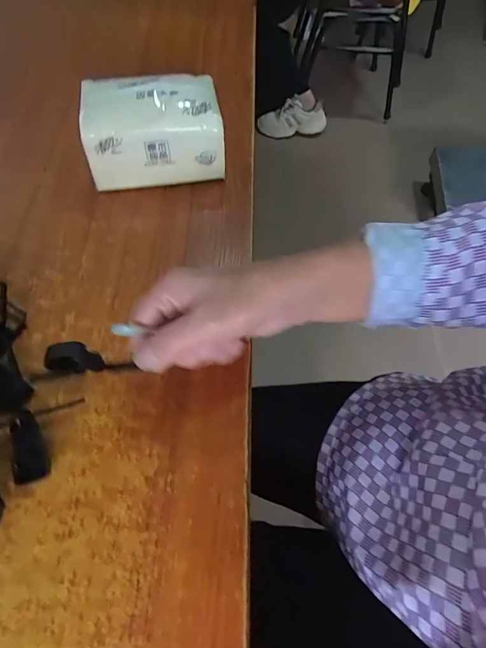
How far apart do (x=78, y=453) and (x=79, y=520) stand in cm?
4.4

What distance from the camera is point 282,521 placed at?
47.8 cm

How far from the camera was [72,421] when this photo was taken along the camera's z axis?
0.970 ft

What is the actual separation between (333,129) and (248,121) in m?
1.079

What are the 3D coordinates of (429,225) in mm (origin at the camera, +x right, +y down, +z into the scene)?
(140, -74, 298)

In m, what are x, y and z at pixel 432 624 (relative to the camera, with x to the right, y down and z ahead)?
(0.128, 0.202, 0.268)

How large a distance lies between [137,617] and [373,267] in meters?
0.268

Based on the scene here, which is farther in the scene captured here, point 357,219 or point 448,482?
point 357,219

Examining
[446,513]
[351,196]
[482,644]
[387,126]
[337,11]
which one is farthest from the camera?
[351,196]

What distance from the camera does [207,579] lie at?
0.823 feet

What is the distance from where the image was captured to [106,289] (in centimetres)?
35.7

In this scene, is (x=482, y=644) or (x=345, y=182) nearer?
(x=482, y=644)

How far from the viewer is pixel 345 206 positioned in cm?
160.2

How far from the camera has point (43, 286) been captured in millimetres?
355

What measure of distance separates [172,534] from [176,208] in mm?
297

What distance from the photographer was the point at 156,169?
401mm

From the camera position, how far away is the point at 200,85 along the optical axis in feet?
1.267

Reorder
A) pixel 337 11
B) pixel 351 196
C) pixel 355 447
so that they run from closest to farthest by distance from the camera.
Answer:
1. pixel 355 447
2. pixel 337 11
3. pixel 351 196

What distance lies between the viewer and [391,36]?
1.216m

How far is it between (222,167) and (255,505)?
39.4 cm

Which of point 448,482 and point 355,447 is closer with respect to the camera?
point 448,482

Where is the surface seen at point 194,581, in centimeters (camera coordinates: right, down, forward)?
(-3.0, 16.2, 25.0)

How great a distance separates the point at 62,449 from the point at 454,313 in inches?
12.09
